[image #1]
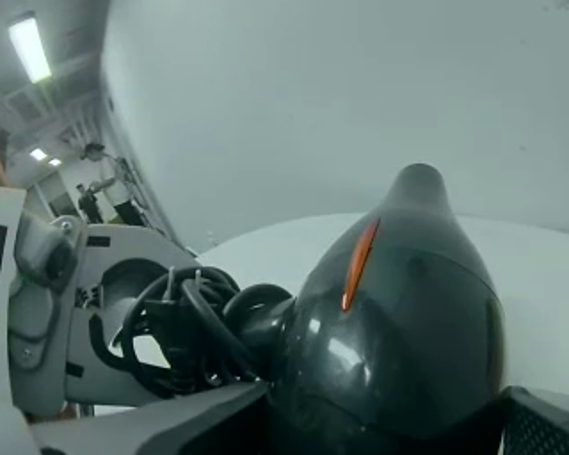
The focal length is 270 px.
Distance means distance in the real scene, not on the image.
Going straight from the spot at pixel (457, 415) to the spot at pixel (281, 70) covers 27.0 inches.
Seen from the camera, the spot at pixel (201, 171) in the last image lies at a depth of 51.0 inches.
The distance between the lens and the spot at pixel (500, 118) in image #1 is 11.1 inches.
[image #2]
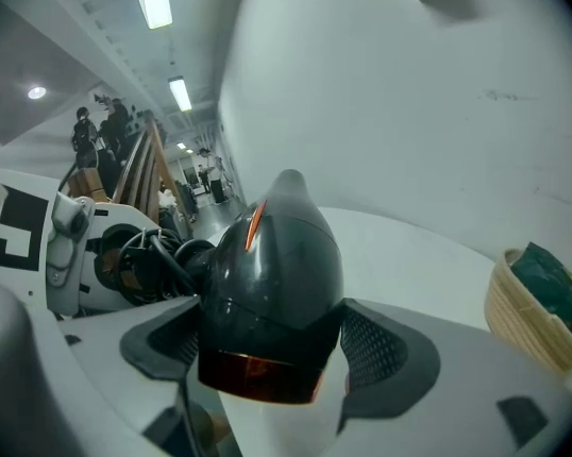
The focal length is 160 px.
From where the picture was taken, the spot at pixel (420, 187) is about 13.4 inches away.
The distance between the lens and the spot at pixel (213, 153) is 125.4 inches.
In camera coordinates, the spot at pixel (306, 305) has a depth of 3.5 inches.
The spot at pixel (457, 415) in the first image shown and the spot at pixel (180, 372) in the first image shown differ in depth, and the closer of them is the spot at pixel (457, 415) in the first image shown.
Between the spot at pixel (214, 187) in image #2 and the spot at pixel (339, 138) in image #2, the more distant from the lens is the spot at pixel (214, 187) in image #2.
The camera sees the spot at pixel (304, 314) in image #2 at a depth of 3.4 inches.
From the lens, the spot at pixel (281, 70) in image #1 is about 23.6 inches away.
